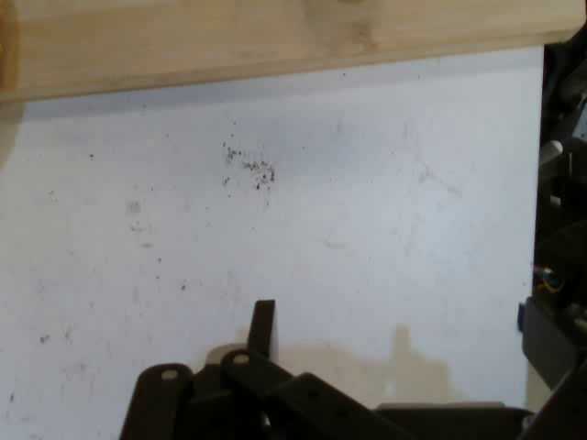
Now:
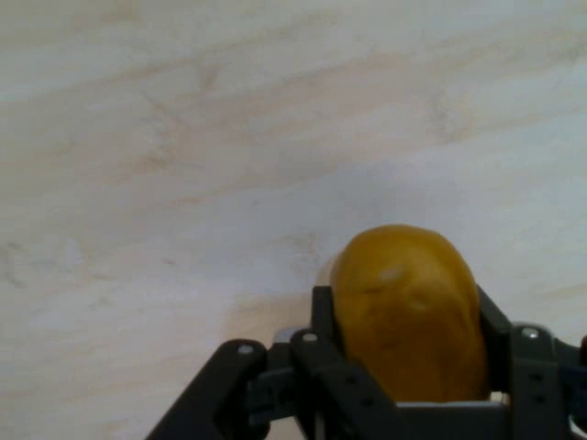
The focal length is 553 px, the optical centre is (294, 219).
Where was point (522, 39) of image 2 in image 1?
out of view
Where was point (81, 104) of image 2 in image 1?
out of view
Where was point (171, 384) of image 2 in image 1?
out of view
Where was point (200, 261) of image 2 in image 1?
out of view
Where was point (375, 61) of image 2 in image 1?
out of view
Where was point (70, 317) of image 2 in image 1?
out of view
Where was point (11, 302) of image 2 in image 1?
out of view
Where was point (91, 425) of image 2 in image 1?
out of view
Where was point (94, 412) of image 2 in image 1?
out of view
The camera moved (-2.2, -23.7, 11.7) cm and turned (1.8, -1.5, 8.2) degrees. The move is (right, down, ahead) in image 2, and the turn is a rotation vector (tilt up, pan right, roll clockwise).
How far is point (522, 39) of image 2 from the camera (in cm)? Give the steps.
Match in image 1: out of view, so can't triangulate
Depth by eye ≈ 25.7 cm
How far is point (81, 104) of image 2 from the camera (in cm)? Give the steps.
Match in image 1: out of view, so can't triangulate
Depth by eye ≈ 27.7 cm
